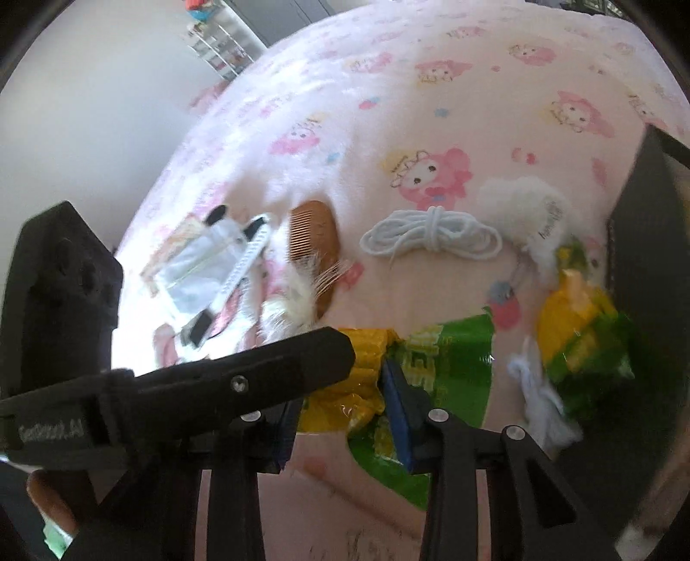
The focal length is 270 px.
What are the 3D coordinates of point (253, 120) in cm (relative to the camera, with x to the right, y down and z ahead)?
(-17.9, -35.2, 43.1)

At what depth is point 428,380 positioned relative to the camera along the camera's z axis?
4.74 inches

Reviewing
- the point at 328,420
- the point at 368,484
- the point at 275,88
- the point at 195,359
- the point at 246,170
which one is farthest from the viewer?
the point at 275,88

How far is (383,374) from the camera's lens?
4.39 inches

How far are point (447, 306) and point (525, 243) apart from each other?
0.073 metres

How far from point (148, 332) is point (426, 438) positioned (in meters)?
0.424

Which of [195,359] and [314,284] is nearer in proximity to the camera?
[314,284]

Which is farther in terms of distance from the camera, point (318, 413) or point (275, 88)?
point (275, 88)

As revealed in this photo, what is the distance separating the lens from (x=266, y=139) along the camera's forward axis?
0.364 metres

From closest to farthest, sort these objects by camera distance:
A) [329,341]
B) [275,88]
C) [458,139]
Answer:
[329,341], [458,139], [275,88]

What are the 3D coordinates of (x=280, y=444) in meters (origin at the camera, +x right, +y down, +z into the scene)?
(-0.018, 0.044, 0.068)

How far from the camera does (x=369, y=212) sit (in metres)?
0.231

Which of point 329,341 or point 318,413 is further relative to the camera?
point 318,413

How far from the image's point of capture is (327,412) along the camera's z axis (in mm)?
125

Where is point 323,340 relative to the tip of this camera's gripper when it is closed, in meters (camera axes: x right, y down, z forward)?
(-0.007, -0.022, -0.046)

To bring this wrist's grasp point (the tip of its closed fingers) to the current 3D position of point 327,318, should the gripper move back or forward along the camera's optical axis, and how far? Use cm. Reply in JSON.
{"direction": "forward", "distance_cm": 8.7}

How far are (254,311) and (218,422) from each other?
0.196 meters

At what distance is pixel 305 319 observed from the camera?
0.221 m

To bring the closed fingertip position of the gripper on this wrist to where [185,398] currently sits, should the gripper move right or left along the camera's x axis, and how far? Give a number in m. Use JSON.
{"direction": "left", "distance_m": 0.040}

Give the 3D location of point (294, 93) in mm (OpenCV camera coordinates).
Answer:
(-94, -389, 401)

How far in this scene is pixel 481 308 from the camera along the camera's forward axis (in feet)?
0.535

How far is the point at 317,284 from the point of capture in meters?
0.225

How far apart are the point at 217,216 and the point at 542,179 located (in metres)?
0.367

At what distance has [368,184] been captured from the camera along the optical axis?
9.53 inches

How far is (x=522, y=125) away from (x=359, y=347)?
0.877 ft

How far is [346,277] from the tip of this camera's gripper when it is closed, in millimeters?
104

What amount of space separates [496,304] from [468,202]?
0.087m
